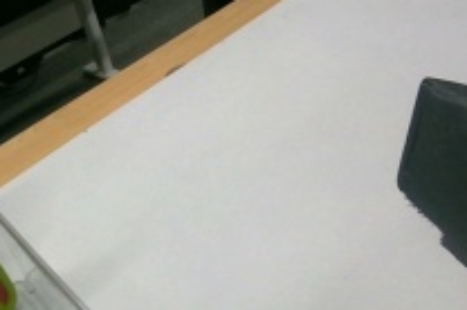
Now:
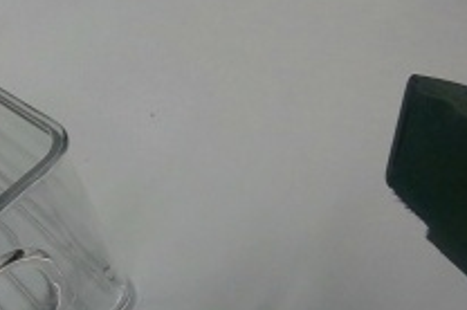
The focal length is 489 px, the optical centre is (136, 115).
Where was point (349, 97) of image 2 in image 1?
out of view
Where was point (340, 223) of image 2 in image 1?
out of view
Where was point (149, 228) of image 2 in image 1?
out of view
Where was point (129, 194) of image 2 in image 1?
out of view
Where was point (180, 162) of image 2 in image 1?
out of view
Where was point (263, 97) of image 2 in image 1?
out of view
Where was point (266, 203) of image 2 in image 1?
out of view
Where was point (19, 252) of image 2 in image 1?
out of view
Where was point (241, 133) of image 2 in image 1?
out of view
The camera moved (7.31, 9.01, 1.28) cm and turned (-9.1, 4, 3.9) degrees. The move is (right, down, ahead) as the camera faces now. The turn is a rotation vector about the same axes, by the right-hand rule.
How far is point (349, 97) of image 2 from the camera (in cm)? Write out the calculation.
Same point in image 1: out of view, so can't triangulate
Depth: about 20.0 cm
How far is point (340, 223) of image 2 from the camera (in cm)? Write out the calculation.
Same point in image 1: out of view, so can't triangulate
Depth: about 16.1 cm
